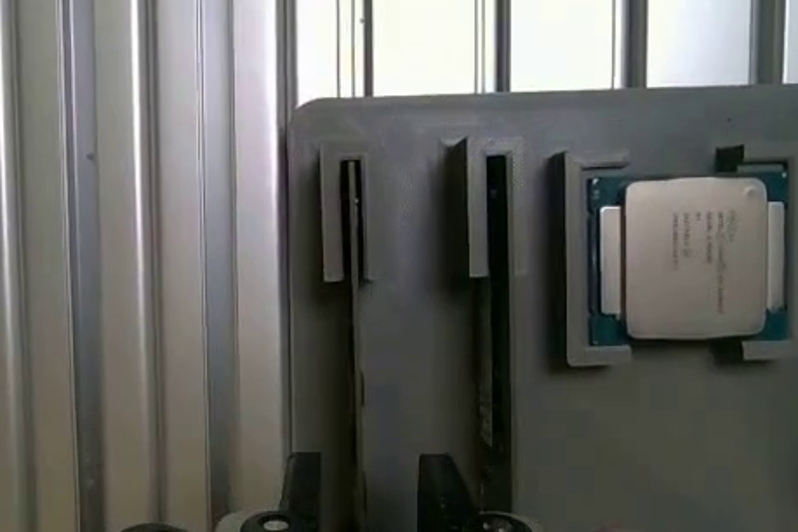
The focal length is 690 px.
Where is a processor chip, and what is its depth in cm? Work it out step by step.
Location: (696, 232)
Endpoints: (697, 178), (697, 338)
Size in pixels = 338 - 178 = 160 px
Actual size ≈ 4.2 cm
Depth = focal length × actual size / size in pixels = 690 × 4.2 / 160 = 18.1 cm
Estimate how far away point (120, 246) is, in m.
0.201
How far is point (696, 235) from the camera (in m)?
0.177
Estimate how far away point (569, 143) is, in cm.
19.0
